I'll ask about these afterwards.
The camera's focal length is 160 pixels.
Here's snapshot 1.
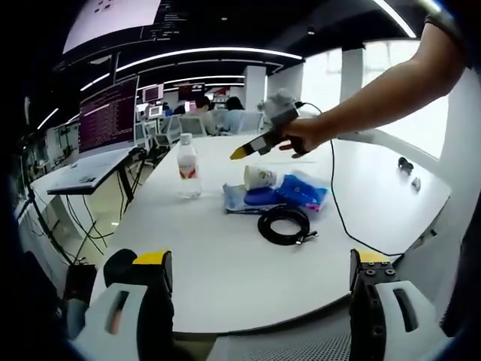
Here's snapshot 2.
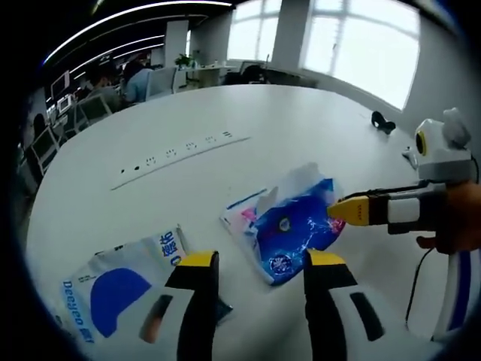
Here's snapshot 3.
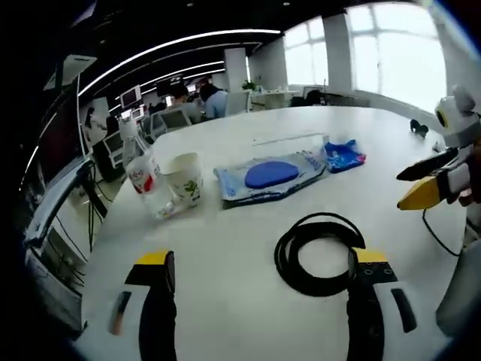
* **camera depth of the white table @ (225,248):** 20cm
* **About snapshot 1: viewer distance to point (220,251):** 28cm
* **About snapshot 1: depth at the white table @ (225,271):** 24cm
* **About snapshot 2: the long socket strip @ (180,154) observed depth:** 27cm
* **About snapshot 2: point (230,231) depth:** 17cm
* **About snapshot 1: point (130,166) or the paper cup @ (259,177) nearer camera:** the paper cup @ (259,177)
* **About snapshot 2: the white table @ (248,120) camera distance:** 40cm
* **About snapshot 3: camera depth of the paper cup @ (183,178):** 23cm
